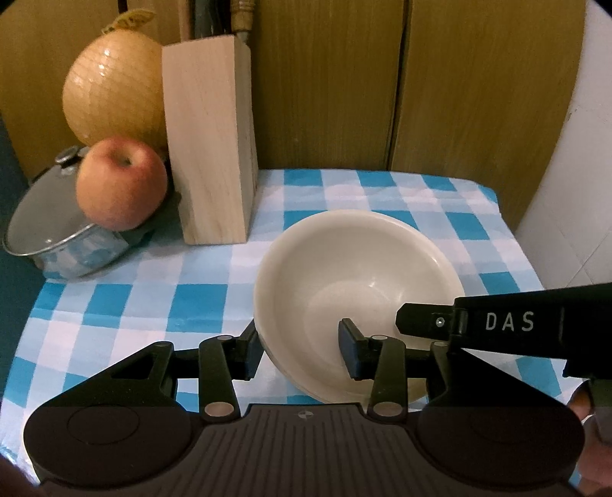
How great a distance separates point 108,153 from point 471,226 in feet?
1.368

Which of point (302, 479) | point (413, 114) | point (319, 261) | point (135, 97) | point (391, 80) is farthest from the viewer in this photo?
point (413, 114)

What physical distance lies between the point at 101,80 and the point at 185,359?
267 mm

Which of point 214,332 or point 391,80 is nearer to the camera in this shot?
point 214,332

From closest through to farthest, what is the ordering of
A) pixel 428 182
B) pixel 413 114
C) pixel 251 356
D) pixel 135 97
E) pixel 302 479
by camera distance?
pixel 302 479
pixel 251 356
pixel 135 97
pixel 413 114
pixel 428 182

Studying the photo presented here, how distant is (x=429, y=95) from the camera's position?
0.333 m

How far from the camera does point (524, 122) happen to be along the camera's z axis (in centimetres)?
34.0

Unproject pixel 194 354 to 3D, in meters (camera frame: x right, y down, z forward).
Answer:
(-0.040, 0.035, 0.096)

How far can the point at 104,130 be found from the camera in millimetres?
215

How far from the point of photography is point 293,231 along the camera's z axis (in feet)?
0.523

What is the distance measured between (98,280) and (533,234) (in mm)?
784

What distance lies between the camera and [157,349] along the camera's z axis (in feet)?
0.289

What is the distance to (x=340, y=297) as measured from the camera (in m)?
0.175

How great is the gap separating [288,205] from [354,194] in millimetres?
92

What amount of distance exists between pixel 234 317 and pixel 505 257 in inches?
13.16

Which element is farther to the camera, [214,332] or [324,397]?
[214,332]

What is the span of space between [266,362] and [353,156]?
1.078 feet

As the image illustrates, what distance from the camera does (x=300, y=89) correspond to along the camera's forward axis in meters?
0.336

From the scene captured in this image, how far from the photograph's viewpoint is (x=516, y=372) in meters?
0.203

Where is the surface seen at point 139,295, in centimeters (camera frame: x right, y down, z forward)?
(-16.9, 3.7, 25.9)

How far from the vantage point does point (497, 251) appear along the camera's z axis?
1.026 ft

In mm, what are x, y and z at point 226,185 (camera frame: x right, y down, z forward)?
(-76, -72, 268)

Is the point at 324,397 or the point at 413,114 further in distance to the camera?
the point at 413,114
